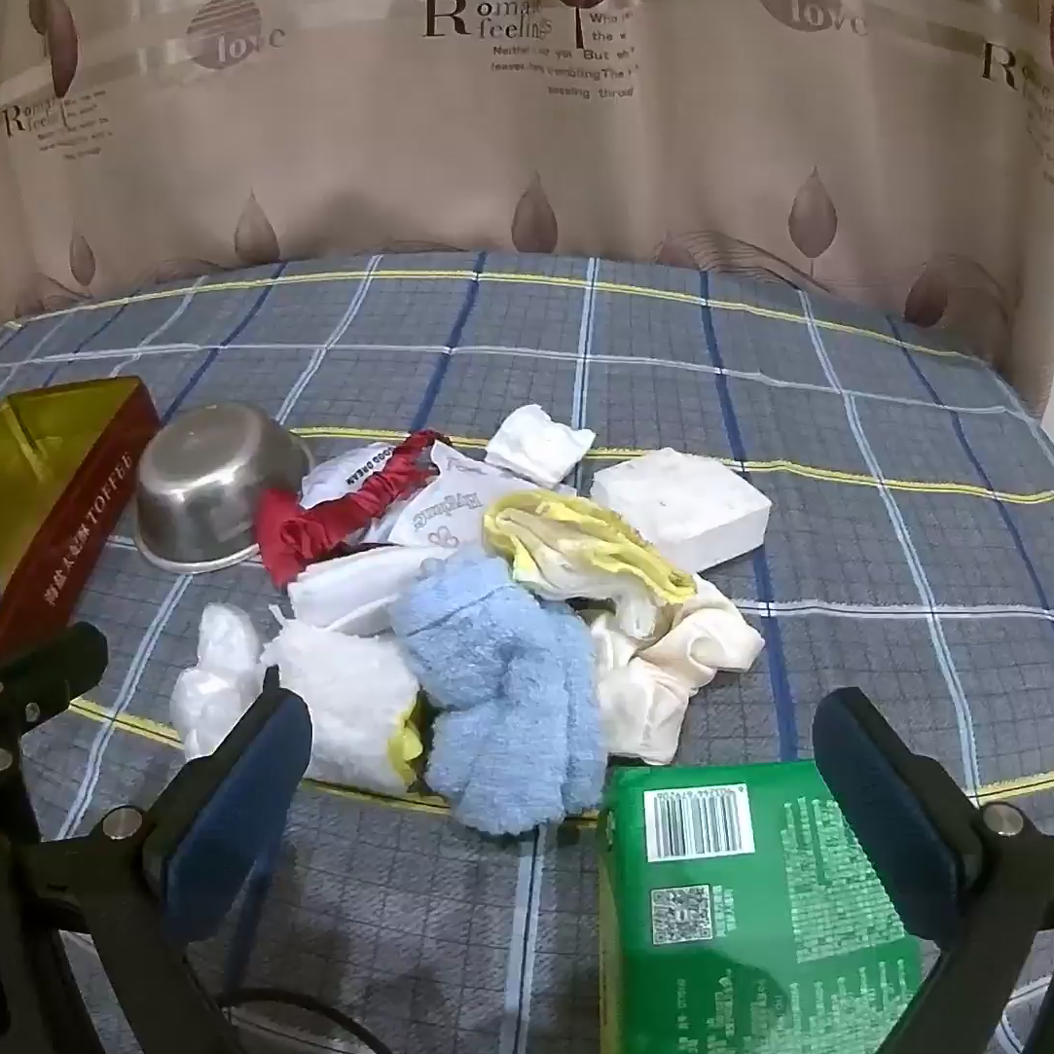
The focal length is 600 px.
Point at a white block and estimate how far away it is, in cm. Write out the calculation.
Pixel: (688, 505)
Edges: (632, 459), (746, 552)
Apparent size = sqrt((746 - 632)^2 + (552 - 459)^2) = 147 px
Actual size ≈ 7.8 cm
Distance = focal length * actual size / apparent size = 600 * 7.8 / 147 = 31.8 cm
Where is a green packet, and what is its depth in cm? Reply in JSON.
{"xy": [758, 958], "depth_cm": 12.4}
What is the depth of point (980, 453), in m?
0.392
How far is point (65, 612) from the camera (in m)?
0.251
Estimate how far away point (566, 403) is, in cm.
40.4
